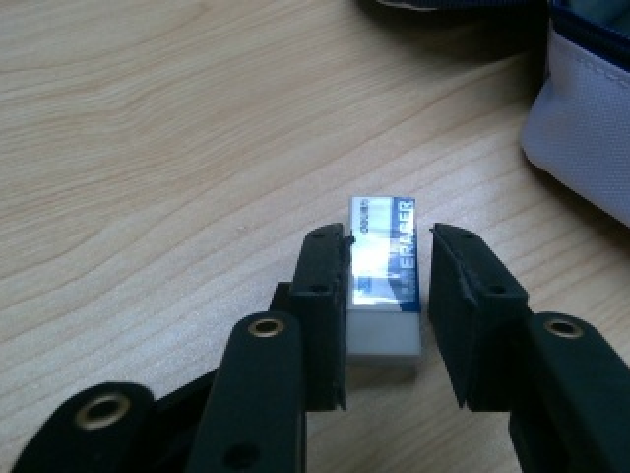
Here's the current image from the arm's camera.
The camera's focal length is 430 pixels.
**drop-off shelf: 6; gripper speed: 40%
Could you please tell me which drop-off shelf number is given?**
The drop-off shelf given is 6.

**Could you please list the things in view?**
Eraser, fabric pouch, wooden surface, gripper fingers

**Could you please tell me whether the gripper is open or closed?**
Open, around the eraser

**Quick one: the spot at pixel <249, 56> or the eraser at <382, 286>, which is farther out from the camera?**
The spot at pixel <249, 56>

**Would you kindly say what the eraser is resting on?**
The light wooden surface

